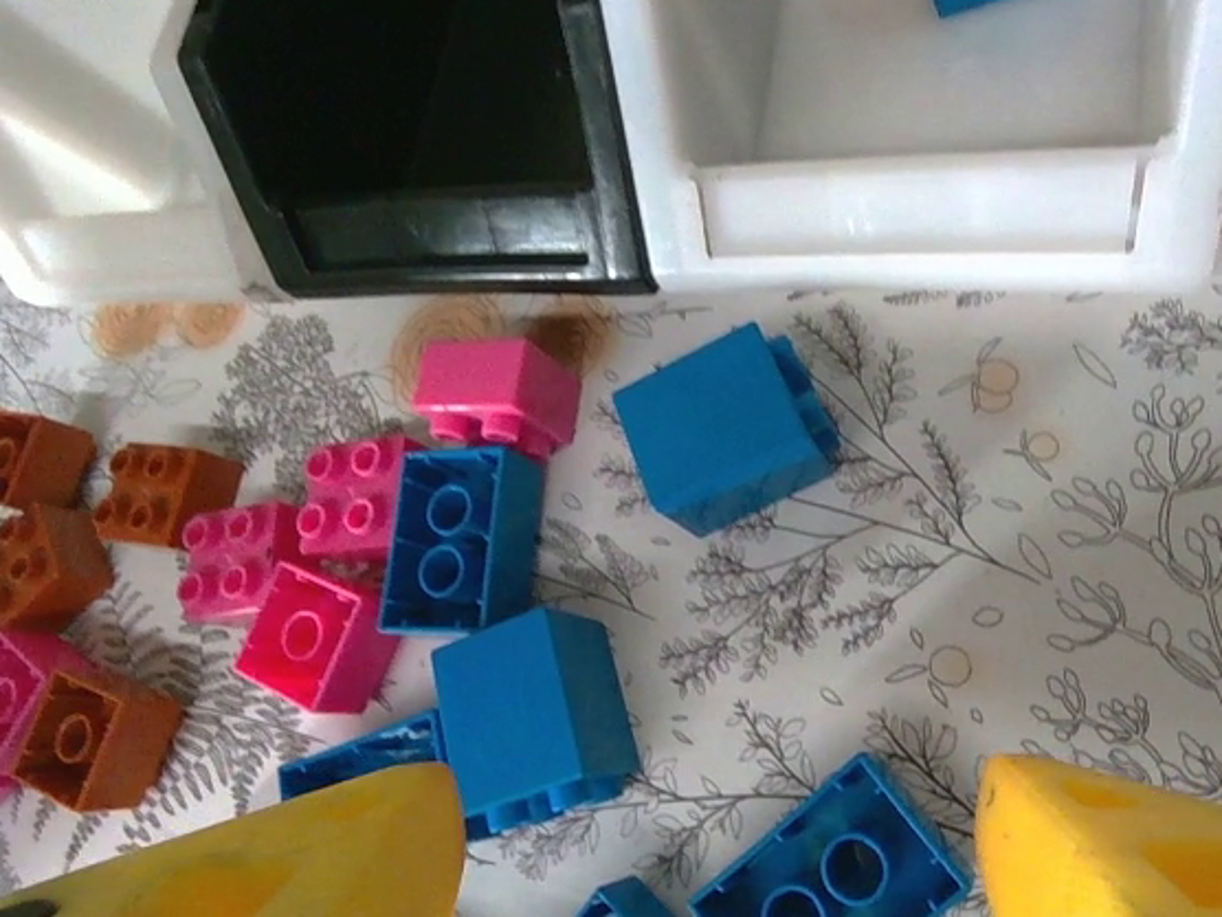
Query: The pink brick at (495, 390) stays put; if you carried the blue lego at (730, 432) there, would you move it right or left across the image?
Result: Left.
Query: Considering only horizontal position, should the blue brick at (851, 874) be moved right or left to be centred in the frame?
Result: Left.
Query: Say whether the pink brick at (495, 390) appears up or down from the blue brick at (851, 874) in the image.
Result: Up.
Query: Which way in the image, up or down, should the robot move the blue lego at (730, 432) to put it at the blue brick at (851, 874)?
Result: Down.
